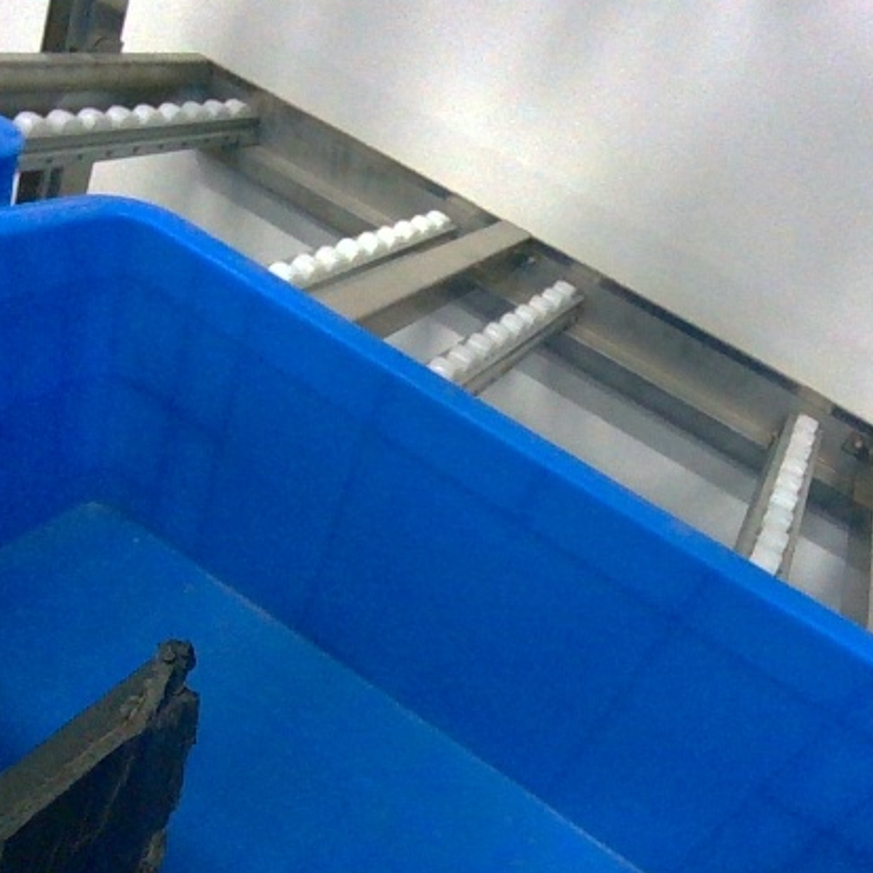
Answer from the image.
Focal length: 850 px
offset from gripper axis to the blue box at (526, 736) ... 15 millimeters right / 206 millimeters down
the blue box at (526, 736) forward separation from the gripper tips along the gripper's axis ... 184 millimeters
